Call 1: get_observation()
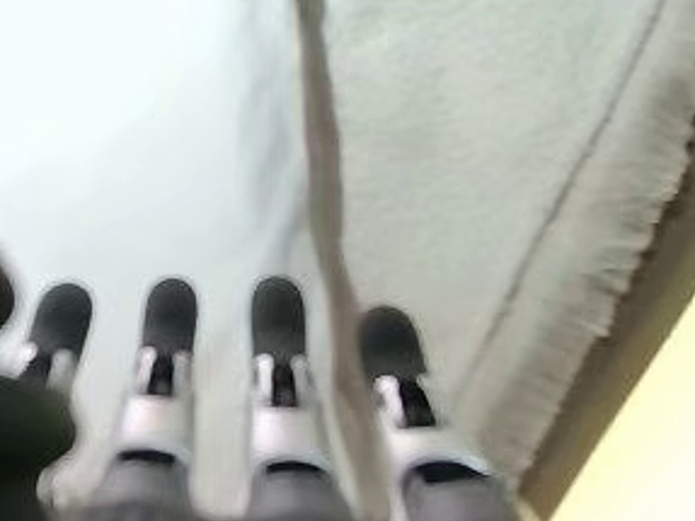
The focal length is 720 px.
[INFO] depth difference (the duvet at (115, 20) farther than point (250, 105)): 119 mm.
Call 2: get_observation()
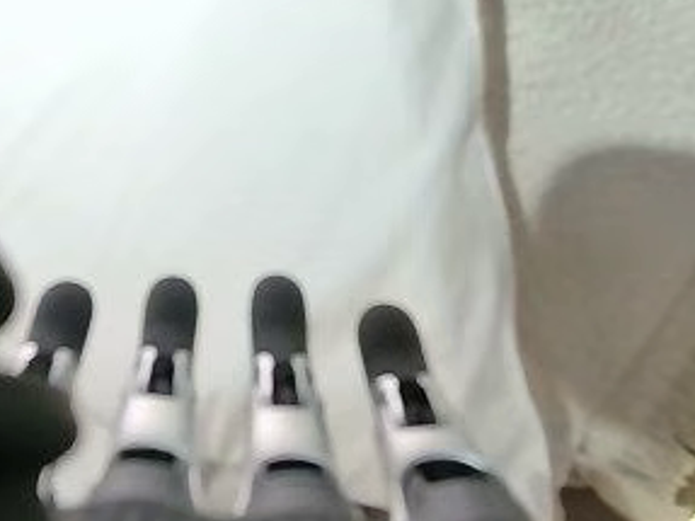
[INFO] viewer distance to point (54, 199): 509 mm.
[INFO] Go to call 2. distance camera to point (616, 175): 449 mm.
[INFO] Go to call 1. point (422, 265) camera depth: 534 mm.
